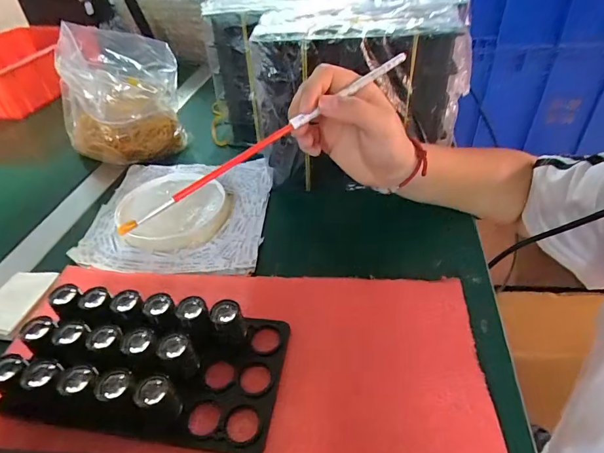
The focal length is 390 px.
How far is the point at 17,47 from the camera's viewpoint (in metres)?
0.811

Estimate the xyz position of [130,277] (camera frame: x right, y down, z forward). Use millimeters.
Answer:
(-161, 48, 367)

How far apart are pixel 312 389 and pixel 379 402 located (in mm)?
47

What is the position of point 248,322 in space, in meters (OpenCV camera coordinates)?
(-0.043, 0.077, 0.315)

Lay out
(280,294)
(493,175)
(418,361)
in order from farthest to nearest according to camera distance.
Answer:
(493,175), (280,294), (418,361)

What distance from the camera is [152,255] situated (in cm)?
39.5

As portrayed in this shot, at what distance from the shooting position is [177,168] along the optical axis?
518 millimetres

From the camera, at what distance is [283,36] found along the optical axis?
14.34 inches

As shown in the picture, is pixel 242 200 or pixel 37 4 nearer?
pixel 242 200

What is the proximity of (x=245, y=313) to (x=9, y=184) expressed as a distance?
0.765 metres

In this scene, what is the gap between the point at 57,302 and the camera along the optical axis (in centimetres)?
30.5

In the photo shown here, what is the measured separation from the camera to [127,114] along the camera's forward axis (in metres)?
0.479

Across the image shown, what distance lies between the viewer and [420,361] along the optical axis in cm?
28.5

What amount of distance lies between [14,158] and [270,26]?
26.05 inches

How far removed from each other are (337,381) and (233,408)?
0.074 meters

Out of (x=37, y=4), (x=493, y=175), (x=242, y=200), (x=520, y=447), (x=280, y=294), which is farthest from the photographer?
(x=37, y=4)

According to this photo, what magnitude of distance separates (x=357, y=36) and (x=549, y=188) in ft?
0.769

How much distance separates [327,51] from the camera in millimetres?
355

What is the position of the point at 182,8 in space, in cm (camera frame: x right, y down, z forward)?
(-23.3, -42.6, 76.2)

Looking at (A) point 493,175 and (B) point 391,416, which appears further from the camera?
(A) point 493,175

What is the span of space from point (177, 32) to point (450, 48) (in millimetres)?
644

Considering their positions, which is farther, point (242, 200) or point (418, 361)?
point (242, 200)

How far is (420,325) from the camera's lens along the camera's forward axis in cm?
30.7
